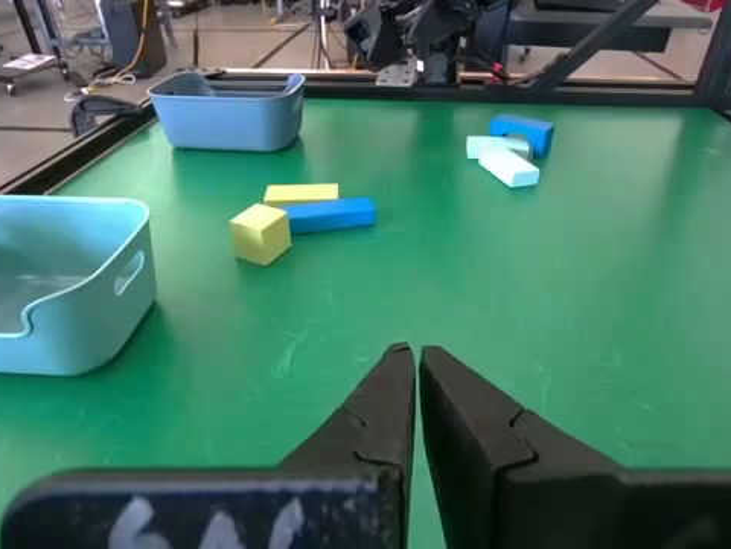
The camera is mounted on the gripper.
between the spot at pixel 146,189 and the spot at pixel 232,438 which is further from camera
[a] the spot at pixel 146,189
[b] the spot at pixel 232,438
a
I'd like the distance from the camera to the spot at pixel 678,188.
[a] 21 inches
[b] 40 inches
a
The spot at pixel 226,382 is how far from the camera?
[a] 12 inches
[b] 21 inches
a
Looking at this photo, what's the depth of the spot at pixel 462,327?
[a] 14 inches
[b] 6 inches
a
